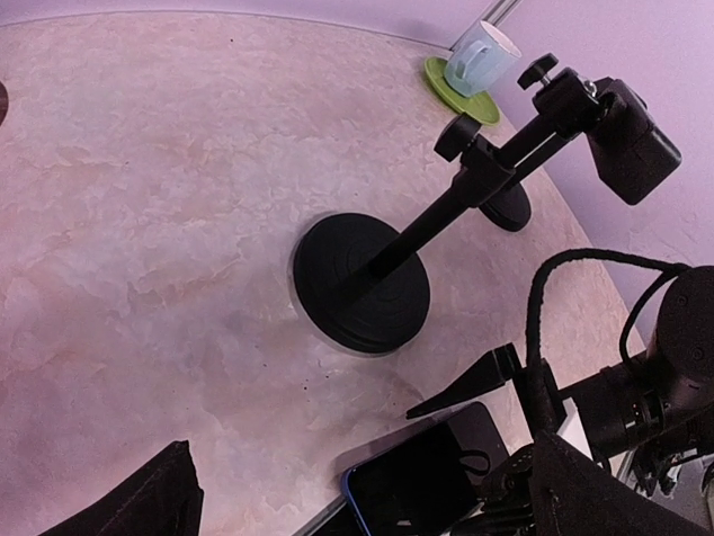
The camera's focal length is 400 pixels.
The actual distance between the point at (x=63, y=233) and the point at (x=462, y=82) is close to 55 cm.
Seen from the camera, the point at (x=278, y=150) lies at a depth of 33 cm.
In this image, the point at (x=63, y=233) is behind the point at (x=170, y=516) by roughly 13 cm.
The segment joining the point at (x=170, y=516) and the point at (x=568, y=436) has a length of 17 cm.
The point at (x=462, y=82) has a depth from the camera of 54 cm.
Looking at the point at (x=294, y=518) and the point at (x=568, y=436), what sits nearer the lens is the point at (x=568, y=436).
